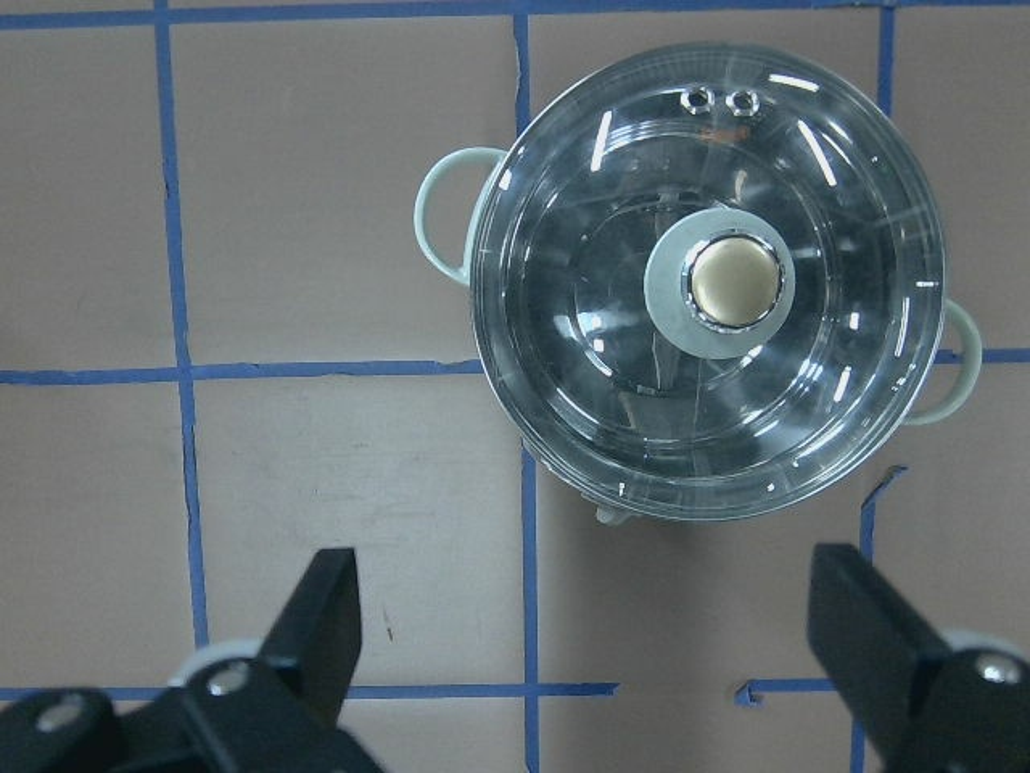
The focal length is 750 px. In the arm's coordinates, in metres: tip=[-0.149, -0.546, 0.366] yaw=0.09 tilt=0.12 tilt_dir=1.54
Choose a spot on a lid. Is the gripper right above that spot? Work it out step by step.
Lid: pixel (710, 250)
Where the gripper would land: (554, 418)
Error right in the picture ≈ 0.065 m
Error up in the picture ≈ 0.080 m
Picture right, in the arm's axes = (cos(yaw), sin(yaw)) = (cos(0.09), sin(0.09)) = (0.996, 0.090)
Picture up, in the arm's axes = (-sin(yaw), cos(yaw)) = (-0.090, 0.996)
Move = error right × picture right + error up × picture up = 0.065 × (0.996, 0.090) + 0.080 × (-0.090, 0.996) = (0.058, 0.086) m
Goal = tip + move = (-0.149, -0.546) + (0.058, 0.086) = (-0.091, -0.460) m
Length of the move = √(0.058² + 0.086²) = 0.104 m
Lined up (within 0.02 m)? 0.104 ≥ 0.02, so no
